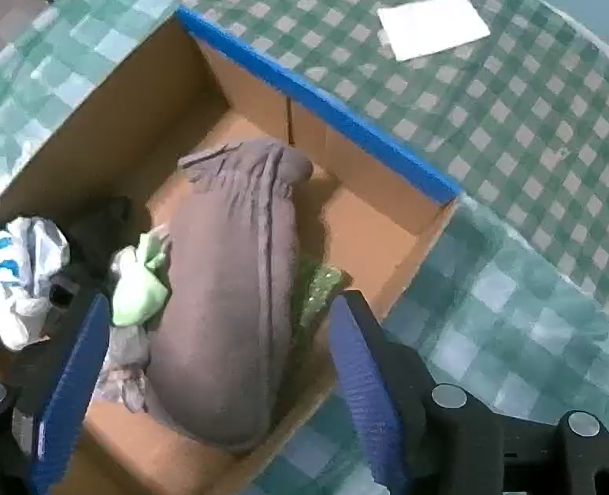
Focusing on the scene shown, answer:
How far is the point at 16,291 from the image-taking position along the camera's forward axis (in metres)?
0.277

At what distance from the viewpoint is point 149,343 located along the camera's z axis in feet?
1.053

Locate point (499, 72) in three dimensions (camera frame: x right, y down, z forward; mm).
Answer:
(347, -284, 756)

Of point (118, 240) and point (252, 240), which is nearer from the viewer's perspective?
point (252, 240)

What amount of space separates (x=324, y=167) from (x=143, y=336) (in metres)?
0.185

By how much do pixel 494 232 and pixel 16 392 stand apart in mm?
358

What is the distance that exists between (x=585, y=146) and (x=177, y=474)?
796 mm

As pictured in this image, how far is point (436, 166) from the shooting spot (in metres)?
0.719

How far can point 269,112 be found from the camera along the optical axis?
34.6 cm

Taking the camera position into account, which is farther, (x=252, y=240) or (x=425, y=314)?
(x=425, y=314)

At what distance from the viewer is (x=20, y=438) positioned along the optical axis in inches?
2.85

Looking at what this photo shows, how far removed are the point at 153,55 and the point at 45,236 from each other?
14.4 cm

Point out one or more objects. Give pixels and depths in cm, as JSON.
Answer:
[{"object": "green checked tablecloth", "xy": [515, 150], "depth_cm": 74.0}, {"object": "long grey rolled cloth", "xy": [239, 292], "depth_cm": 30.5}]

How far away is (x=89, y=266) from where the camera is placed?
0.302m

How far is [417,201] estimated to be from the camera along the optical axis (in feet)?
1.009

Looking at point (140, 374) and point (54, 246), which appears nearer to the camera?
point (54, 246)

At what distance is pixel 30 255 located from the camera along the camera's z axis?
280 millimetres

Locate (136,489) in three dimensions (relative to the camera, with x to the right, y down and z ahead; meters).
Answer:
(-0.118, 0.191, 0.325)
